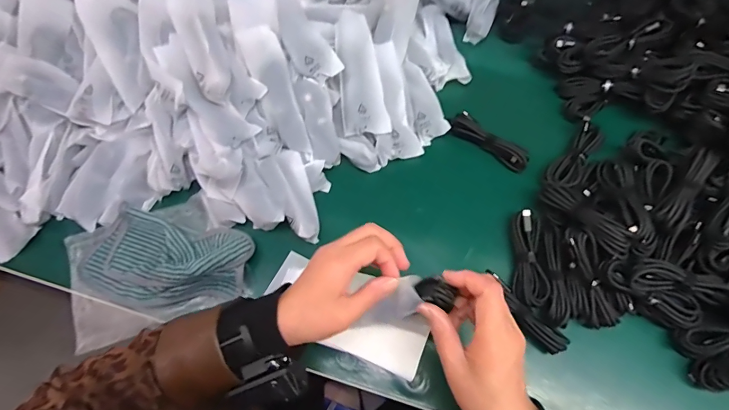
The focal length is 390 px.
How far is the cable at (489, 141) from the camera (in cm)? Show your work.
Edges: (451, 118), (526, 167)
Physical size ~ 11.8 cm
Apparent size = sqrt((526 - 451)**2 + (167 - 118)**2) = 90 px
Distance = focal length * physical size / apparent size = 390 * 11.8 / 90 = 51.1 cm
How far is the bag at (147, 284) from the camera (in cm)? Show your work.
Edges: (71, 309), (253, 242)
Physical size ~ 23.5 cm
Apparent size = sqrt((253 - 71)**2 + (309 - 242)**2) = 194 px
Distance = focal length * physical size / apparent size = 390 * 23.5 / 194 = 47.2 cm
